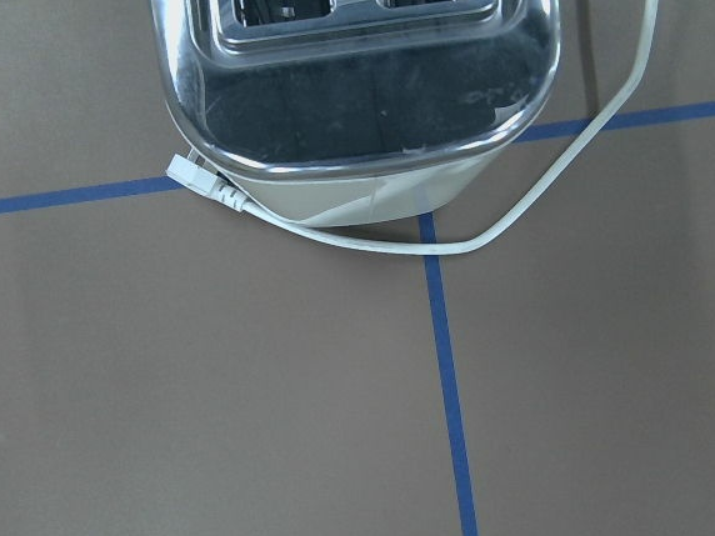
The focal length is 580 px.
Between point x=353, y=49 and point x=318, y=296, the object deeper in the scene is point x=318, y=296.
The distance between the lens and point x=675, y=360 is 15 in.
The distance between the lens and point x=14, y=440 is 15 in.
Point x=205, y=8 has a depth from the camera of 8 in.
